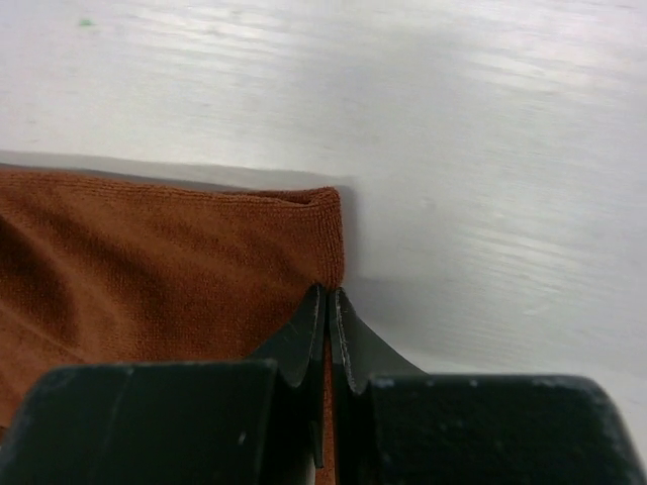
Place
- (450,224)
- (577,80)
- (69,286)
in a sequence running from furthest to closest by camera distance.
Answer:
(69,286)
(450,224)
(577,80)

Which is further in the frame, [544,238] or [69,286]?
[69,286]

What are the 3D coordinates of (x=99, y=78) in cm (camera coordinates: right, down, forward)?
(-8.2, -6.0, 13.8)

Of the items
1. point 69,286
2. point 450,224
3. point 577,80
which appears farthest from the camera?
point 69,286

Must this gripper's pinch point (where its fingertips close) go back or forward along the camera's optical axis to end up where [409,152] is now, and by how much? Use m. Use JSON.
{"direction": "back", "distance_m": 0.022}

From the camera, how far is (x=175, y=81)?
0.438 feet

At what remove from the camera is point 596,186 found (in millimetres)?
121

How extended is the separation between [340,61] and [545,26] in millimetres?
58

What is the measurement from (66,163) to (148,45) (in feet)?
0.195

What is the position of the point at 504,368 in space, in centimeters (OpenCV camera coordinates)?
(6.6, 4.6, 15.1)

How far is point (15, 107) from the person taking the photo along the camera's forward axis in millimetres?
149

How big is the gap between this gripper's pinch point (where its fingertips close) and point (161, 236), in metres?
0.067

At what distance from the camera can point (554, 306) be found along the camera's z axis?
0.452ft

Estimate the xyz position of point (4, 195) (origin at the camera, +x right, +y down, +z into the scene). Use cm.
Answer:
(-12.9, -2.1, 15.5)

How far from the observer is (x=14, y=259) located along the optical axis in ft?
0.543

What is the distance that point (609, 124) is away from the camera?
0.114m

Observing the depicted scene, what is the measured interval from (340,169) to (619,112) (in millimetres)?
83

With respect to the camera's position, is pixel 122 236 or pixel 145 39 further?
pixel 122 236

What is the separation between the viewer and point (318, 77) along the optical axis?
0.408 ft

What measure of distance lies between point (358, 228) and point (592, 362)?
3.86 inches

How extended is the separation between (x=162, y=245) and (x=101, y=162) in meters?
0.039

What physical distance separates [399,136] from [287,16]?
50mm

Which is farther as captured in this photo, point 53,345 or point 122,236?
point 53,345

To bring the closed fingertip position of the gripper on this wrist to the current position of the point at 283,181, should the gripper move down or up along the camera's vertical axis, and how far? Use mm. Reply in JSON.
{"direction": "up", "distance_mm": 42}

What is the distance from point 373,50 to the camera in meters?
0.118

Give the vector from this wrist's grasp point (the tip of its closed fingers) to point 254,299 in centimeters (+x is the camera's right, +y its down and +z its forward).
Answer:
(-2.9, 0.2, 0.5)

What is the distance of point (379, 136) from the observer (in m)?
0.128
